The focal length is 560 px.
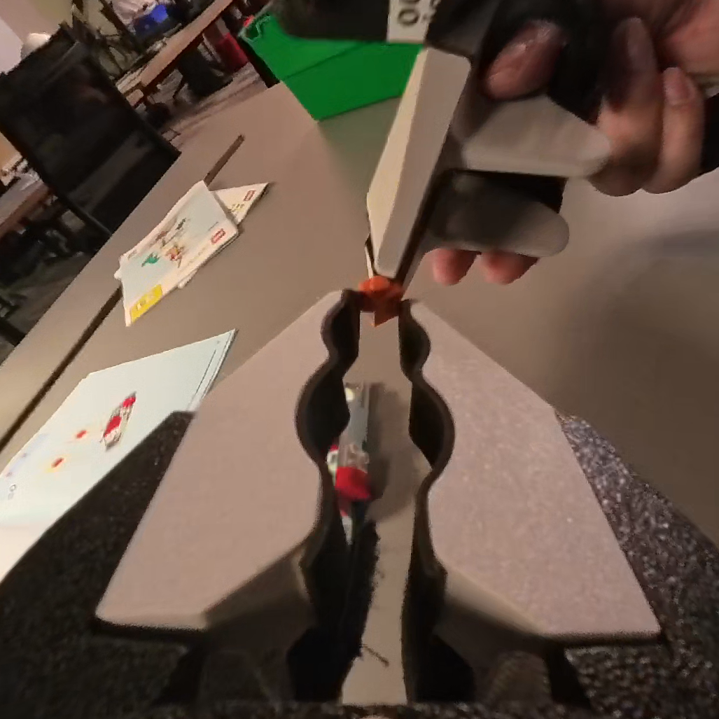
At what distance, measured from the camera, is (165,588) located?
6.8cm

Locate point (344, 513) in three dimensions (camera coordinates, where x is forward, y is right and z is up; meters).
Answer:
(0.217, -0.005, -0.059)

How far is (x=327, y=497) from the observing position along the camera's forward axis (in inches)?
3.14

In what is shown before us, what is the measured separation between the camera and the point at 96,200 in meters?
2.091

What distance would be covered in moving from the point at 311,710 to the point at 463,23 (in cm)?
16.6

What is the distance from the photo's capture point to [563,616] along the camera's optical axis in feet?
0.211

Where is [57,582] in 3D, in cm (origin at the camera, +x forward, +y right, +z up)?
(6.9, -3.6, -2.7)

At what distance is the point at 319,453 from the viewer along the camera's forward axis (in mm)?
108

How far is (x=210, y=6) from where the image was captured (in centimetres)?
298.7

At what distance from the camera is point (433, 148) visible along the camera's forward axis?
146 mm

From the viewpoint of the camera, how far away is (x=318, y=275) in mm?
365
